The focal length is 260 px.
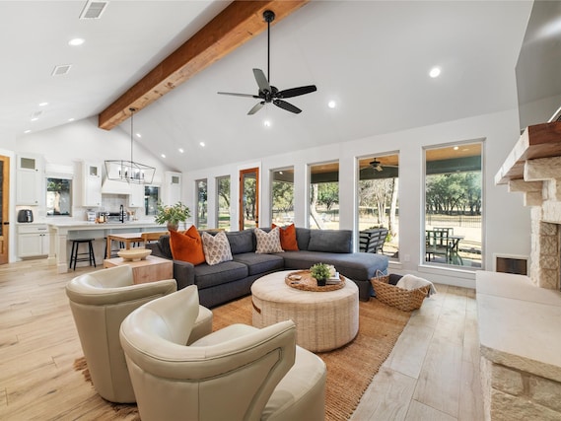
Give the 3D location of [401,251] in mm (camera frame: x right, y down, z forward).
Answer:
(2191, 746, 4574)

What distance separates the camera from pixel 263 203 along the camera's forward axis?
270 inches

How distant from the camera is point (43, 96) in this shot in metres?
4.32

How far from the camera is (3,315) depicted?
291 centimetres

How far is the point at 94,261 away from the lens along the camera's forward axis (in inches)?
216

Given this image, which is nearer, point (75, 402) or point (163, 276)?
point (75, 402)

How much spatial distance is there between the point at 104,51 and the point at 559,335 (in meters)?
5.16

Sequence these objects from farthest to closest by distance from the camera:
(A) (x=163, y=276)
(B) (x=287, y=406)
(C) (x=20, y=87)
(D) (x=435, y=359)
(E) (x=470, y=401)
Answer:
(C) (x=20, y=87) > (A) (x=163, y=276) > (D) (x=435, y=359) > (E) (x=470, y=401) > (B) (x=287, y=406)

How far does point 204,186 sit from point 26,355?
23.5 ft

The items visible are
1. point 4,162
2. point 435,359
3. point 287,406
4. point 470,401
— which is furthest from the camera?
point 4,162

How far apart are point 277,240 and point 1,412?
3.43 meters

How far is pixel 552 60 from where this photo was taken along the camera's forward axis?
54.3 inches

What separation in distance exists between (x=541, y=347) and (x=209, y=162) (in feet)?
26.3

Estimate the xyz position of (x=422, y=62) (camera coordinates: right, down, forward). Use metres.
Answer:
(1.92, -2.00, 3.43)

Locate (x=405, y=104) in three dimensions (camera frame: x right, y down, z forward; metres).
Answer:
(2.03, -1.72, 4.10)

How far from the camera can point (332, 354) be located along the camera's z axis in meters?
2.11

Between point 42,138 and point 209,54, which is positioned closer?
point 209,54

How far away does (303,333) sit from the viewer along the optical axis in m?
2.12

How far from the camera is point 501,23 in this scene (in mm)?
2787

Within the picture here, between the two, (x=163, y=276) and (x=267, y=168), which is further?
(x=267, y=168)

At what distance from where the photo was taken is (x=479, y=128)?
12.7 ft

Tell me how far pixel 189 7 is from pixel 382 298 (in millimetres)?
4162

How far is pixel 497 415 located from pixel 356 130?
4.55 m
